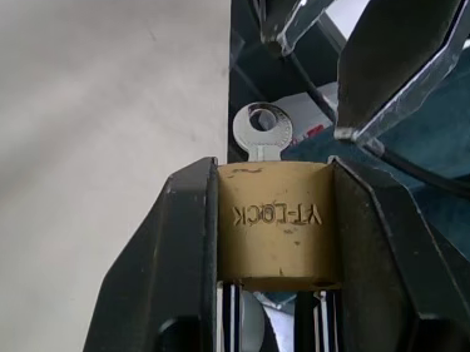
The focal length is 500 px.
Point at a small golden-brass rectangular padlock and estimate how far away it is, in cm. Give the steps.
Position in the image: (276, 242)
Opposite edges: (278, 162), (278, 289)
Apparent size = 289 - 162 = 127 px
Real size ~ 2.4 cm
Depth = focal length * real size / apparent size = 500 * 2.4 / 127 = 9.4 cm
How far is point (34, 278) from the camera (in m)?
0.195
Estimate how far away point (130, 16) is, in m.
0.315
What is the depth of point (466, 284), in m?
0.065
